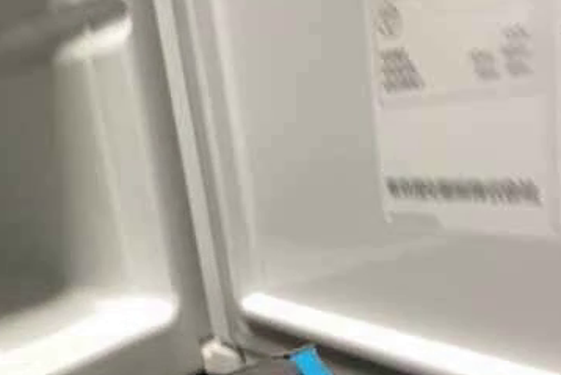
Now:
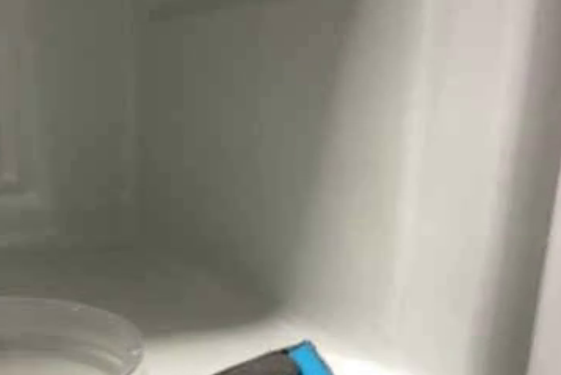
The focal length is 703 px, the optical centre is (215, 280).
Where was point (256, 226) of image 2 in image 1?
[36, 233]
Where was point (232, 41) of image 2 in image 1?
out of view
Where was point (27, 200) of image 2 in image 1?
out of view
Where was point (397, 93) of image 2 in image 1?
[90, 130]
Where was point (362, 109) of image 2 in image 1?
[75, 142]
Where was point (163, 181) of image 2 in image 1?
out of view
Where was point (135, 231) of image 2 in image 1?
out of view
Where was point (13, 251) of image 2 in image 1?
out of view
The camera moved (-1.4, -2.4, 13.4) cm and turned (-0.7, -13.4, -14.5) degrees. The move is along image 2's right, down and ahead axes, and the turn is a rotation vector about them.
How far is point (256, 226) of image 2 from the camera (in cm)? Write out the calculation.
Match in image 1: (36, 233)
Lens distortion: small
With the camera's turn undone = (36, 233) rotated by (0.7, 13.4, 14.5) degrees = (220, 204)
Shift in x = 220 - 256 = -36 px
Pixels from centre = 220 - 215 = 5 px
Depth = (focal length * move right - pixels from centre * move ahead) / shift = (703 * (-1.4) - 5 * 13.4) / (-36) = (-984.2 - 67) / (-36) = -1051.2 / (-36) = 29.2 cm
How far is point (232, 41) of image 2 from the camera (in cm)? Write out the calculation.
Match in image 1: out of view, so can't triangulate
Depth ~ 30.4 cm
